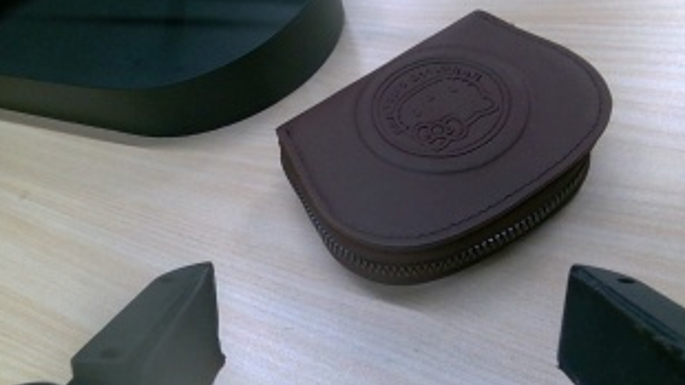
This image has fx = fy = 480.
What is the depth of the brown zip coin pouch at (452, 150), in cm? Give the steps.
Real size ≈ 10.8 cm
Endpoints: (319, 229), (591, 68)
Size in pixels = √((591 - 319)² + (229 - 68)²) = 316 px
Distance = focal length · real size / size in pixels = 480 · 10.8 / 316 = 16.4 cm
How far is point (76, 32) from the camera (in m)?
0.317
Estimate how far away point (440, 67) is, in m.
0.178
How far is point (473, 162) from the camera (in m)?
0.154
